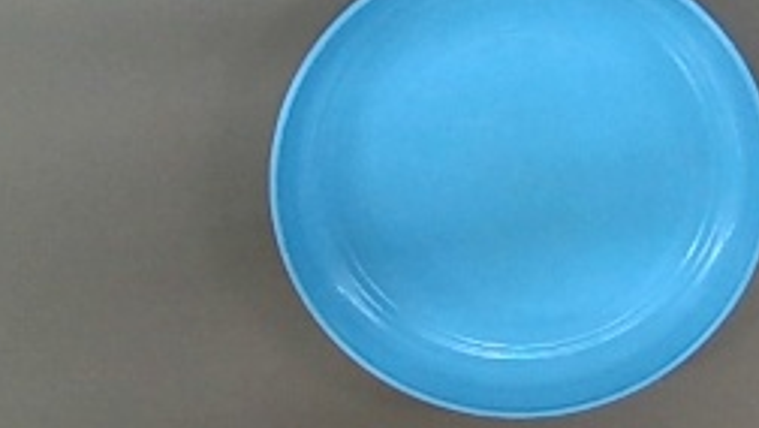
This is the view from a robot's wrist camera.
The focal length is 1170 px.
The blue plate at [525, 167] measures 19 cm across.
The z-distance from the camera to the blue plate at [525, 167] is 48 cm.
